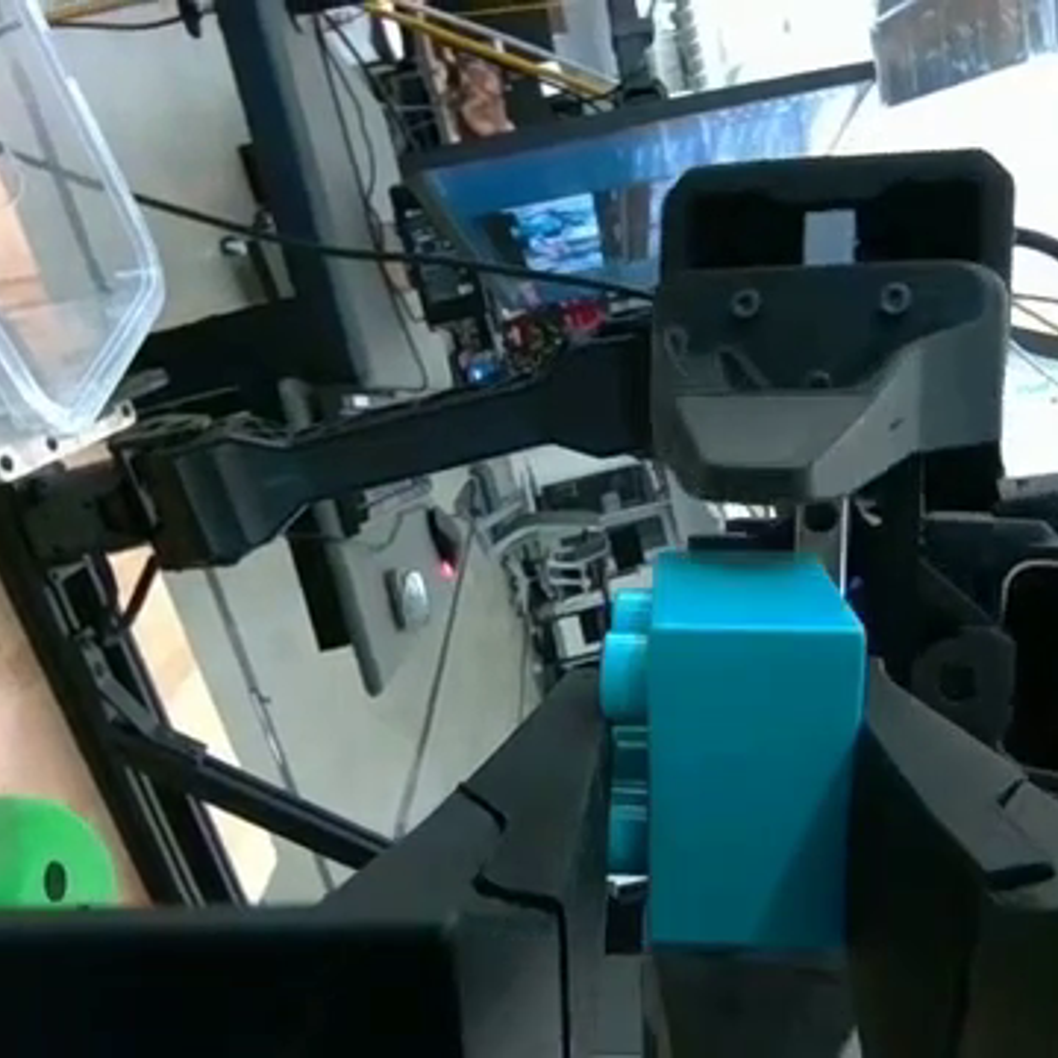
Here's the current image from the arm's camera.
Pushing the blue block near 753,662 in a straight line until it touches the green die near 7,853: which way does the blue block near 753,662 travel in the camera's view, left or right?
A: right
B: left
B
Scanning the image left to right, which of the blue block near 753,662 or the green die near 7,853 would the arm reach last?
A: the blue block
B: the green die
A
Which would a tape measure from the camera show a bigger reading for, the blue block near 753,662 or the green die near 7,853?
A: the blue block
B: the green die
B
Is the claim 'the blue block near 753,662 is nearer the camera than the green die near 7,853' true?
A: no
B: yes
B
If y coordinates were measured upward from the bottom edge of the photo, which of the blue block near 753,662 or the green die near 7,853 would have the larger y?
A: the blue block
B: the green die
A
